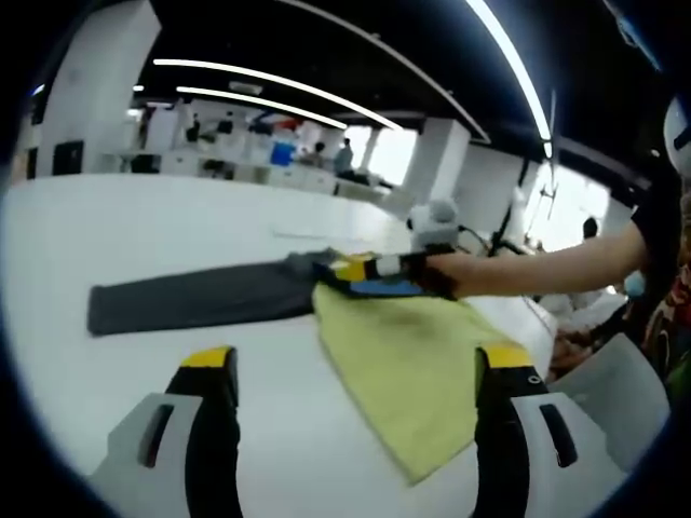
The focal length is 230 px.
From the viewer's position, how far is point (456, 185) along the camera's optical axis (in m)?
4.55

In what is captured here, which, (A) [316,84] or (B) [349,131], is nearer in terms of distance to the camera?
(A) [316,84]

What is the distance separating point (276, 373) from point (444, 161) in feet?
14.61

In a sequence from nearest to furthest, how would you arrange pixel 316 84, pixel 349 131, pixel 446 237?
pixel 446 237 < pixel 316 84 < pixel 349 131

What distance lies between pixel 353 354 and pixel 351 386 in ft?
0.15

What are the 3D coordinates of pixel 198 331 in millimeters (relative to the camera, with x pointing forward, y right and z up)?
(191, -165, -83)

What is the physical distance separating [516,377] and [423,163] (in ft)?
15.22

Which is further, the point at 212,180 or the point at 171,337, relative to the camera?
the point at 212,180

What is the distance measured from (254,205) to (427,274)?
576 millimetres

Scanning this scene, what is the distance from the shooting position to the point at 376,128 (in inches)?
222.41

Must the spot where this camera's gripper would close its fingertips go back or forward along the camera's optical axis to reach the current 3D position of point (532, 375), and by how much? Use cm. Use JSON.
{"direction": "back", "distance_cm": 5.9}

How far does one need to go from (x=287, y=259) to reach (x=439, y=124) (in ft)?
15.27

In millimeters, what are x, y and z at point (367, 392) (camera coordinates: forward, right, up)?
(197, 13, -137)

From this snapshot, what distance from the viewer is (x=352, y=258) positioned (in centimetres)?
48.9

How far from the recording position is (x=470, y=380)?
0.24m

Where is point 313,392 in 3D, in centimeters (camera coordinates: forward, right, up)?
(18.2, -3.8, -12.8)

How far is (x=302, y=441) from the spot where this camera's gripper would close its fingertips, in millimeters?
105

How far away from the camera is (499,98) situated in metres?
2.37

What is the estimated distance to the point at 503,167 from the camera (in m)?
3.78

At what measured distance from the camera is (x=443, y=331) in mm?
333

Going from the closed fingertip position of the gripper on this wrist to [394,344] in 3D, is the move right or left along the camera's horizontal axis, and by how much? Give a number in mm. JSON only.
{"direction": "right", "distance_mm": 54}

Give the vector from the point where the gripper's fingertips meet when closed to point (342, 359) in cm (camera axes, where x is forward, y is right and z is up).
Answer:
(10.5, -1.0, -6.5)

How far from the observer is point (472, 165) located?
4310 millimetres

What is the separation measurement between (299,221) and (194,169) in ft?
5.96

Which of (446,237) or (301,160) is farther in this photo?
(301,160)

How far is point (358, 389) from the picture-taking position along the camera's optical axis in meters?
0.20

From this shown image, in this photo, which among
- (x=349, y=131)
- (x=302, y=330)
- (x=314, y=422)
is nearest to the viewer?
(x=314, y=422)
